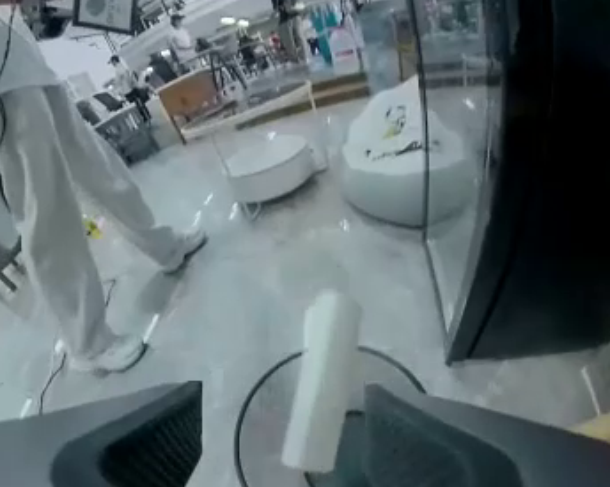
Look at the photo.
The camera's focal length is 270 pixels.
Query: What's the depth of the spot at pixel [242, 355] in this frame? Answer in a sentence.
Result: The distance between the lens and the spot at pixel [242, 355] is 65.9 centimetres.
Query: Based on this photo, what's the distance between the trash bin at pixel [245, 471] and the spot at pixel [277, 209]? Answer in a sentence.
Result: The direct distance between the trash bin at pixel [245, 471] and the spot at pixel [277, 209] works out to 95.7 centimetres.
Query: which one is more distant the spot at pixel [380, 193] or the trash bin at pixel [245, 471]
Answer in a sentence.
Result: Checking the spot at pixel [380, 193] against the trash bin at pixel [245, 471], the farther from the camera turns out to be the spot at pixel [380, 193].
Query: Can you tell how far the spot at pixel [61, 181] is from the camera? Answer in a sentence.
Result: Seen from the camera, the spot at pixel [61, 181] lies at a depth of 51.9 centimetres.
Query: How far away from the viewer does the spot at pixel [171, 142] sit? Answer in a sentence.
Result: In camera coordinates, the spot at pixel [171, 142] has a depth of 330.6 centimetres.
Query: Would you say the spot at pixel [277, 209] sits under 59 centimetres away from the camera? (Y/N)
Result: N
